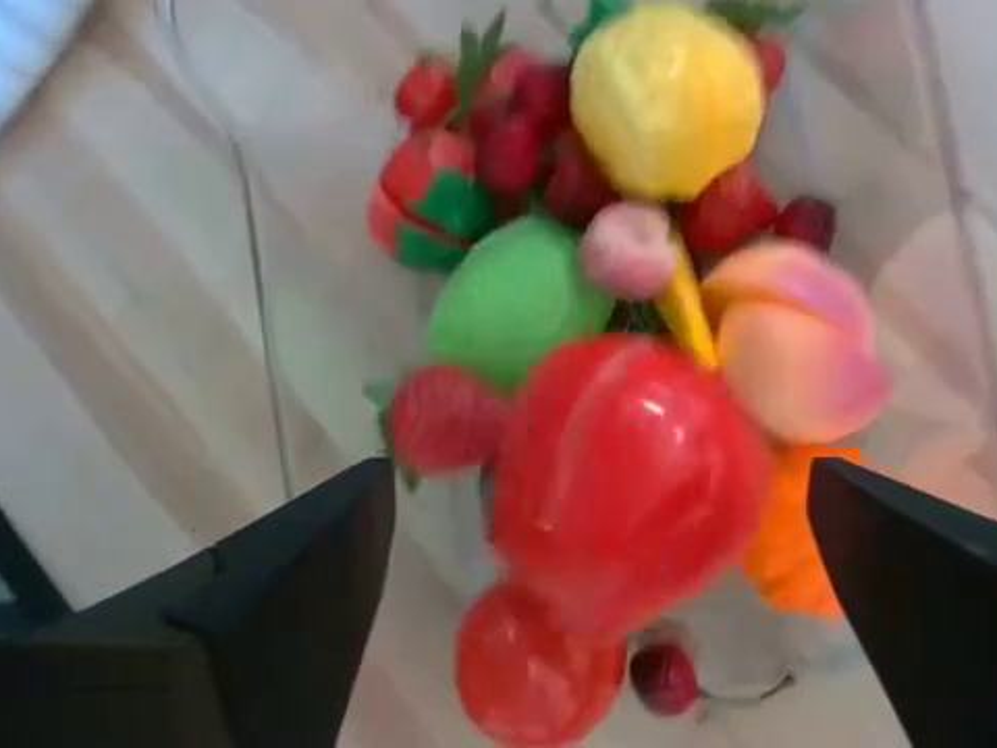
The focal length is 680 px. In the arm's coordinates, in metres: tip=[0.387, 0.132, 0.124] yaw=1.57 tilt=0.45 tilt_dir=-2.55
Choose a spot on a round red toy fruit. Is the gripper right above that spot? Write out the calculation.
Round red toy fruit: at (624, 478)
Going straight down, the gripper lands at: (648, 462)
Offset right in the image ≈ -0.005 m
Offset up in the image ≈ -0.004 m
Image right, in the arm's axes = (cos(yaw), sin(yaw)) = (cos(1.57), sin(1.57)) = (0.001, 1.000)
Image up, in the arm's axes = (-sin(yaw), cos(yaw)) = (-1.000, 0.001)
Move = offset right × image right + offset up × image up = -0.005 × (0.001, 1.000) + (-0.004) × (-1.000, 0.001) = (0.004, -0.005) m
Target = tip + move = (0.387, 0.132) + (0.004, -0.005) = (0.391, 0.127) m
Length of the move = √(0.004² + (-0.005)²) = 0.006 m
Lined up (within 0.02 m)? 0.006 < 0.02, so yes
